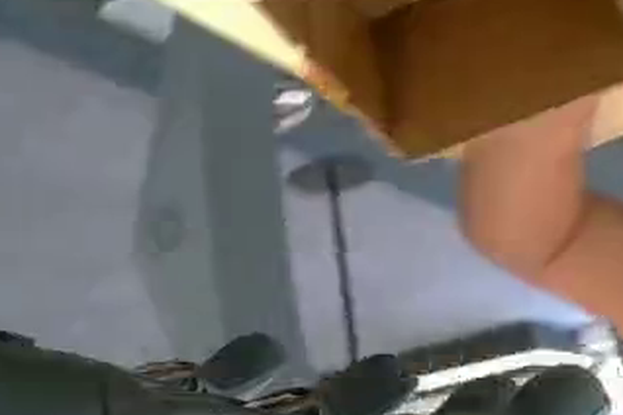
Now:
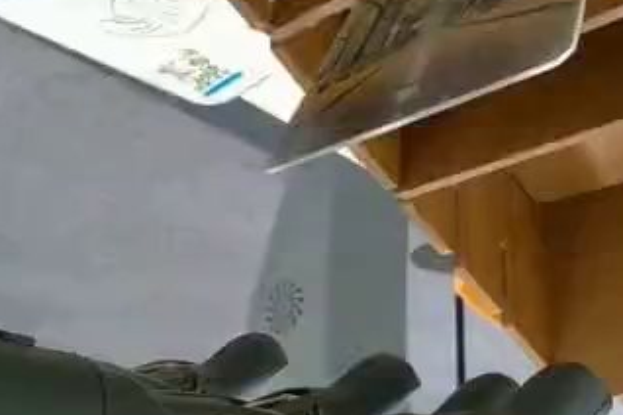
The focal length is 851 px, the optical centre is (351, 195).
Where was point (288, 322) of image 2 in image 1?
[172, 243]
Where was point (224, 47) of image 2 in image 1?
out of view
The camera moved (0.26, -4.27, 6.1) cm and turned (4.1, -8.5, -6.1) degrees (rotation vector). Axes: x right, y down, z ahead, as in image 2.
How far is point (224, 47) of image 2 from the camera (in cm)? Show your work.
Same point in image 1: out of view, so can't triangulate
Depth by eye ≈ 27.8 cm
